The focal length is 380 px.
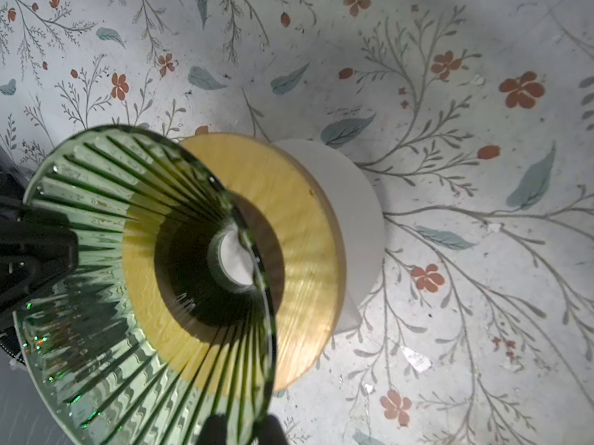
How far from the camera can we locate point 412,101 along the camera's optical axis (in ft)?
0.697

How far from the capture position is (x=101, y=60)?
27.8 cm

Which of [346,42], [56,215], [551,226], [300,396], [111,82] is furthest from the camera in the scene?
[111,82]

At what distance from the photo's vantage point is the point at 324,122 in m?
0.228

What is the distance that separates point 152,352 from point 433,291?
15.0 cm

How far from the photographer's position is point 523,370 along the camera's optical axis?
0.209 meters

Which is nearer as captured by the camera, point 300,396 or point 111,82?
point 300,396

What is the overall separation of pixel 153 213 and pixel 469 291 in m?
0.165

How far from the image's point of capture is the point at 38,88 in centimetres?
30.3

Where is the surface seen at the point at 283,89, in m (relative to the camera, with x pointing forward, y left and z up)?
(0.234, 0.010, 0.077)

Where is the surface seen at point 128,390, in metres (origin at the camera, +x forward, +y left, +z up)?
(0.131, 0.061, -0.057)

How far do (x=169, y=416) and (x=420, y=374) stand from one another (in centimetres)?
15.0

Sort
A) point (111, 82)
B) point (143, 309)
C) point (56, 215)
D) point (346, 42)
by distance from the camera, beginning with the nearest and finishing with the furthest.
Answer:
point (56, 215) < point (143, 309) < point (346, 42) < point (111, 82)

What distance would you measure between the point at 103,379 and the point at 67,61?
0.876ft

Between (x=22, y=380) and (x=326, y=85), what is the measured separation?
0.385 m

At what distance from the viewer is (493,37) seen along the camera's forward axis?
0.651 feet

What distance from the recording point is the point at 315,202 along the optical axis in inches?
5.17

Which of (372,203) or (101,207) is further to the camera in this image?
(372,203)

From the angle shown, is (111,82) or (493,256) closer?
(493,256)

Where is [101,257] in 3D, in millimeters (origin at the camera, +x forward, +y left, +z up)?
(136, 75, -12)

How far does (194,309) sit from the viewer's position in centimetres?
15.3

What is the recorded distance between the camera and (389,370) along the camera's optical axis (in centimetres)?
23.0

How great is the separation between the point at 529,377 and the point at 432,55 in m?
0.160
